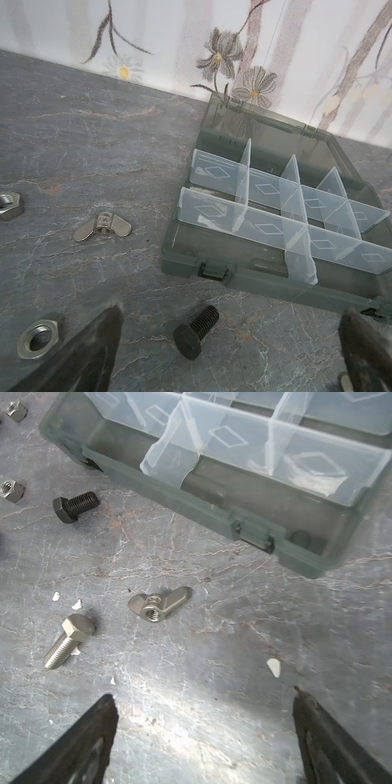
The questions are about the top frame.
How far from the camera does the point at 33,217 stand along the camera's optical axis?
25.1cm

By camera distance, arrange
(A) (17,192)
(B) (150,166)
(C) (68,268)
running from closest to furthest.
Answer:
(C) (68,268), (A) (17,192), (B) (150,166)

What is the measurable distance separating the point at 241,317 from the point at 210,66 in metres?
0.45

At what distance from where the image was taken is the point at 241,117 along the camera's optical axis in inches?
17.41

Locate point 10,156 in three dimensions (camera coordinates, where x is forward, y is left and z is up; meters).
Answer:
(0.293, 0.213, 0.043)

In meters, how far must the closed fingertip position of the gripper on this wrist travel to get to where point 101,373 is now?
0.05

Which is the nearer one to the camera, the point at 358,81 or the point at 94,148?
the point at 94,148

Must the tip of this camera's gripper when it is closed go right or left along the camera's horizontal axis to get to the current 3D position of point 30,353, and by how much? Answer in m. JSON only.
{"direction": "left", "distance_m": 0.129}

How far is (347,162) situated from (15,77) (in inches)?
23.34

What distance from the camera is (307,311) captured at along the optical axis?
0.23 m

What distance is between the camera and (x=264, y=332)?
0.21 metres

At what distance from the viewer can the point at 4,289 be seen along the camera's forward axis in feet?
0.69

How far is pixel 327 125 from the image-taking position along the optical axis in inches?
21.59

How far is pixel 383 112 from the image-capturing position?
0.52m

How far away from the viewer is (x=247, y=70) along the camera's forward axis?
0.47 m

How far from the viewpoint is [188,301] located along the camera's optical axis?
0.726 feet

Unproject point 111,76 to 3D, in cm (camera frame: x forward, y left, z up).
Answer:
(49.4, 17.3, 23.6)

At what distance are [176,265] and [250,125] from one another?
329 millimetres

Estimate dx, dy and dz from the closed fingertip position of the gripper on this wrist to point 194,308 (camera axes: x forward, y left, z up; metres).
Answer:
(0.125, 0.014, -0.053)

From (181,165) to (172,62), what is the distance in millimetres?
255

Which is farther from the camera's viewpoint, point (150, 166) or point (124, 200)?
point (150, 166)

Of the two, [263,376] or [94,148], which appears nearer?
[263,376]

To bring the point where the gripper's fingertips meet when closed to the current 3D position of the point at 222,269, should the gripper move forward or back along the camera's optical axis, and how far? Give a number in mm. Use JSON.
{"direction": "forward", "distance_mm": 107}

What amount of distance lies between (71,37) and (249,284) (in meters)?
0.52

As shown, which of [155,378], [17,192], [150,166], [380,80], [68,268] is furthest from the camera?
[380,80]

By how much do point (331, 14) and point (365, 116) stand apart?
27.2 cm

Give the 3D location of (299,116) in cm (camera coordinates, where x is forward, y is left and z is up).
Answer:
(53.3, -27.2, 19.5)
